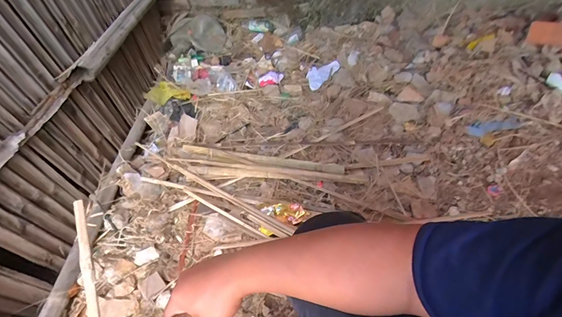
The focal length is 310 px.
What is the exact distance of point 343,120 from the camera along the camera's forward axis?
3.678ft

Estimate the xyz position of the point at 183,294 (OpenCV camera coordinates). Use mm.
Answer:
(-125, 174, 401)

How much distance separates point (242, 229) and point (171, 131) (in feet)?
1.679

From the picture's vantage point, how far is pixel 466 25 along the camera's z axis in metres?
1.482

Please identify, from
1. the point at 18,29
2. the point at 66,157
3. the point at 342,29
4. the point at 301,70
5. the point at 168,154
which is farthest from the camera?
the point at 342,29

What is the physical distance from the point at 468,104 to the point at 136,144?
47.45 inches

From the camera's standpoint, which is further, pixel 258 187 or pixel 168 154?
pixel 168 154

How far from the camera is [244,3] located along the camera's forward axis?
155.4cm

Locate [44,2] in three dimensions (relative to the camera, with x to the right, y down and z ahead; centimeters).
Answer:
(-65.7, -43.4, 87.2)

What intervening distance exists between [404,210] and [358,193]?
142 mm

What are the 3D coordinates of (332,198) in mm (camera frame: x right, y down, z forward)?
(154, 121, 940)

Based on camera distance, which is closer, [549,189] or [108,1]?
[549,189]

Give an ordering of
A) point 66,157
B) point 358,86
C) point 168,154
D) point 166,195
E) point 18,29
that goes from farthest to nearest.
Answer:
point 358,86, point 168,154, point 166,195, point 66,157, point 18,29

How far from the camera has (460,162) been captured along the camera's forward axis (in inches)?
39.48

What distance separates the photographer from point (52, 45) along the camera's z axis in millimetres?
877

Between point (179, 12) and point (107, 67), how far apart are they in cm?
70.5

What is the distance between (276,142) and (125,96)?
601 mm

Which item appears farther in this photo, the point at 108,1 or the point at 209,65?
the point at 209,65

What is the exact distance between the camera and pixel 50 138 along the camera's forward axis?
0.838m

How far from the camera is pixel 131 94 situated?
1211 mm

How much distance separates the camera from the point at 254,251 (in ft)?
1.302

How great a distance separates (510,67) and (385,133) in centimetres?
60.9

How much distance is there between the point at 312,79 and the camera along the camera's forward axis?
1295 mm
